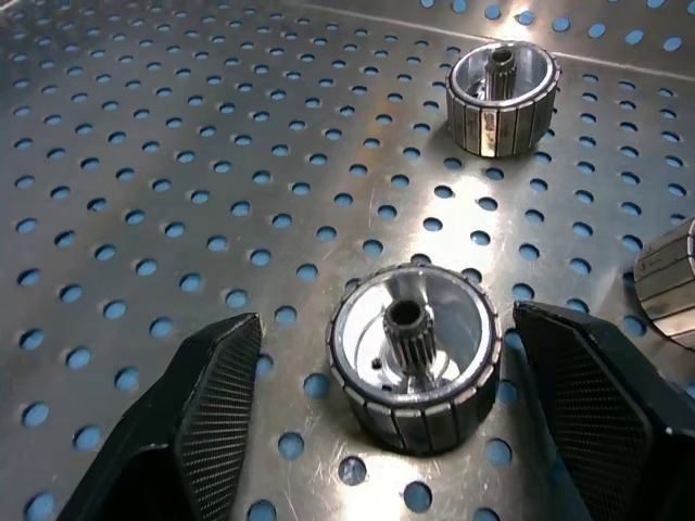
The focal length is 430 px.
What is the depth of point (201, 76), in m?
0.19
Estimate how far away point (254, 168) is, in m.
0.15
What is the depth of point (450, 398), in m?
0.08
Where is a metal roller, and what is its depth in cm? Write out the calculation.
Position in the image: (503, 86)
Opposite edges: (503, 42), (503, 155)
Size in pixels = 155 − 42 = 113 px
Physical size ≈ 3.7 cm
Distance from the camera = focal length × physical size / size in pixels = 430 × 3.7 / 113 = 14.1 cm
